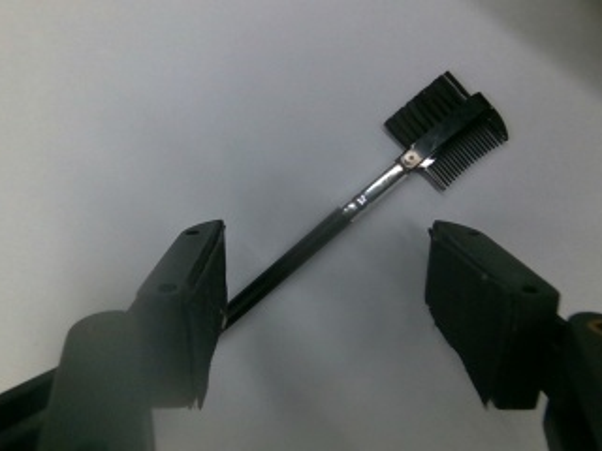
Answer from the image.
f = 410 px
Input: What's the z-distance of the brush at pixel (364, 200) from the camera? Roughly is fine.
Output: 5 inches.
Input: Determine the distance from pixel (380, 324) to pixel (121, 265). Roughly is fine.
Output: 3 inches.
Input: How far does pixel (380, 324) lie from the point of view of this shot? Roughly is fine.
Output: 5 inches.
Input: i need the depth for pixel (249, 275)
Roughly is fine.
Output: 5 inches.
